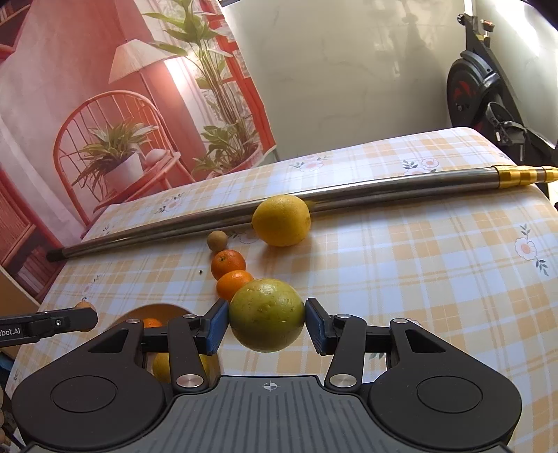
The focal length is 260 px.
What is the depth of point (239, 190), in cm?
42.8
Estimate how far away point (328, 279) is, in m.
0.244
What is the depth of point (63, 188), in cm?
60.6
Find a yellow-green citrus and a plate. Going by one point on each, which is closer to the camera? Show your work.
Yellow-green citrus: at (266, 313), depth ≈ 11.9 cm
Plate: at (139, 312), depth ≈ 26.2 cm
Comparison: 11.9 < 26.2
Closer to the camera: yellow-green citrus
